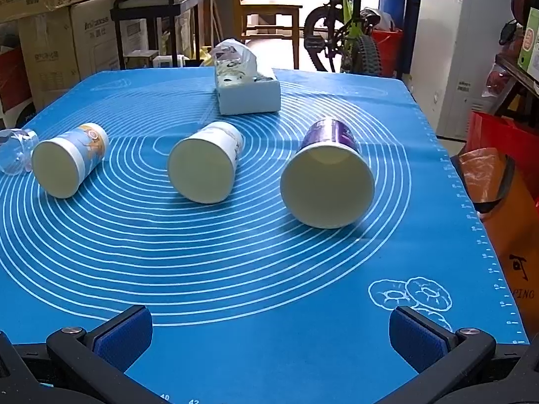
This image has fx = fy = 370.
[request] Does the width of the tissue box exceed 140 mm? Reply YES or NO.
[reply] NO
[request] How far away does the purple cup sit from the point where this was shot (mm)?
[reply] 309
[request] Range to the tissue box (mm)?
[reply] 494
